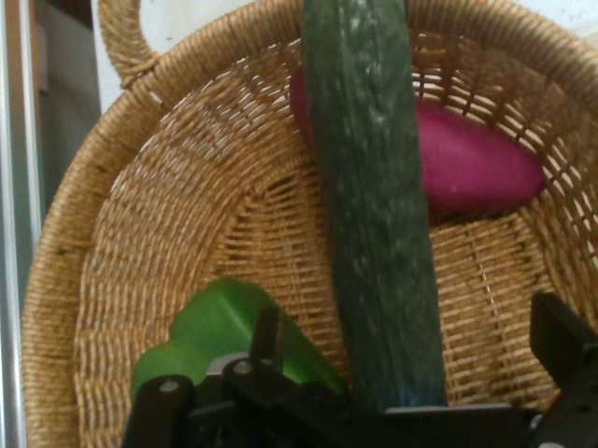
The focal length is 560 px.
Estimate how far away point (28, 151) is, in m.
0.491
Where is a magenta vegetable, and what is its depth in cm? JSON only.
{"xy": [476, 163], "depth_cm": 22.6}
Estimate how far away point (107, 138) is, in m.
0.244
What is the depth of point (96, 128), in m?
0.241
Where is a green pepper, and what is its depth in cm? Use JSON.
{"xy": [220, 322], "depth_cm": 21.8}
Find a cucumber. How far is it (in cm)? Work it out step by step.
Position in the image: (374, 187)
Edges: (328, 208), (424, 197)
Size in pixels = √((424 − 328)² + (208 − 197)²) = 97 px
Actual size ≈ 3.3 cm
Depth = focal length × actual size ÷ size in pixels = 560 × 3.3 ÷ 97 = 19.1 cm
